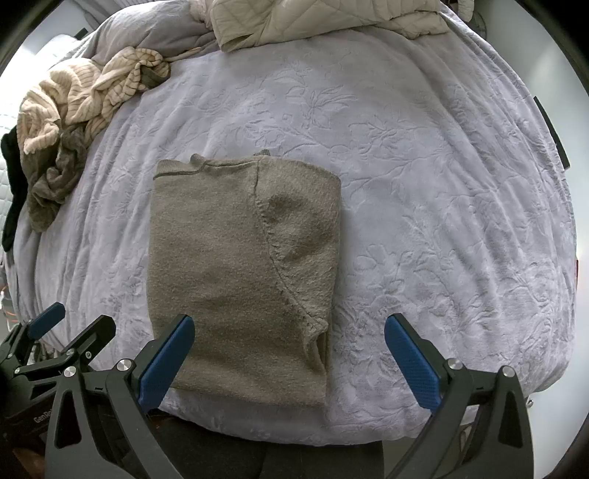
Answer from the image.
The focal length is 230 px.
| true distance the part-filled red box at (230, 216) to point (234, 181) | not in this picture |
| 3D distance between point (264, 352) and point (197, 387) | 10.7 centimetres |
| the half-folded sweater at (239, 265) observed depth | 22.9 centimetres |
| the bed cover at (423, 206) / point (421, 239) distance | 4.2 centimetres |
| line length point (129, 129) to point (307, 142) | 41.7 centimetres |
